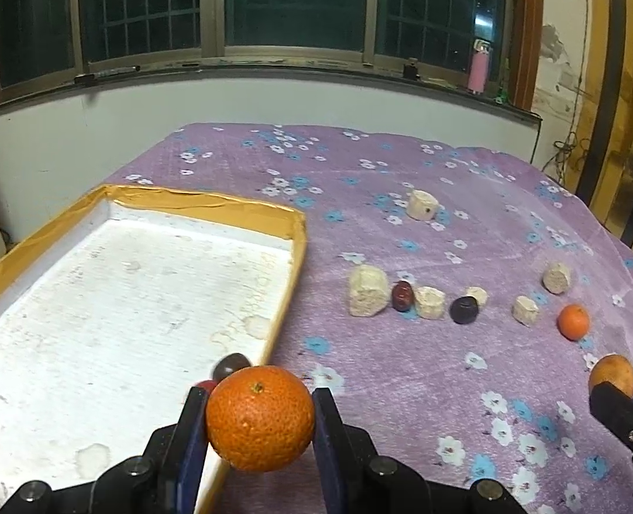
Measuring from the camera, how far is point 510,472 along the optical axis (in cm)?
16.7

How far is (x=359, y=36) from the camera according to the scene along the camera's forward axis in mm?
1238

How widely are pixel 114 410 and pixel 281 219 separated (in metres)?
0.212

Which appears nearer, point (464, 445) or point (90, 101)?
point (464, 445)

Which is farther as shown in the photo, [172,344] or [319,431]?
[172,344]

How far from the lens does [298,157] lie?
22.34 inches

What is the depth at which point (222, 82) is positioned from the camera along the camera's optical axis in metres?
1.226

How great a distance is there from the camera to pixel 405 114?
1.296 m

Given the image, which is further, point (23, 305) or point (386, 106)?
point (386, 106)

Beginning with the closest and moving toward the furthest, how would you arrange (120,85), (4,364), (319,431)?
(319,431), (4,364), (120,85)

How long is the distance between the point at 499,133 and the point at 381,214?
1222 millimetres

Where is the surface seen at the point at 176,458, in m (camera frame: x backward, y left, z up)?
(-0.071, 0.032, -0.048)

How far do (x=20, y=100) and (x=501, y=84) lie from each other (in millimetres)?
2105

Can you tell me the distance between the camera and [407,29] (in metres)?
1.287

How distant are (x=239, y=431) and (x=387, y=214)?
364 millimetres

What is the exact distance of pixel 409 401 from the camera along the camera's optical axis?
8.15 inches

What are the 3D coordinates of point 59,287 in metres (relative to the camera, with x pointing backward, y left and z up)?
(-0.243, 0.210, -0.020)

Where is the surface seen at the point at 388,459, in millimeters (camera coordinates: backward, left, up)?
(-76, -19, -48)

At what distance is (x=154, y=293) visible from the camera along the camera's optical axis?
10.19 inches

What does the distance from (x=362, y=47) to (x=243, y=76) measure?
0.483 m

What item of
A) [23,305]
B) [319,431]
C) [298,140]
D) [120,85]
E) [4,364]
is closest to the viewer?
[319,431]

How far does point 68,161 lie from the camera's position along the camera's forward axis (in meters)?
1.333

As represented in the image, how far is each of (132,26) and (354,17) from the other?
960 mm
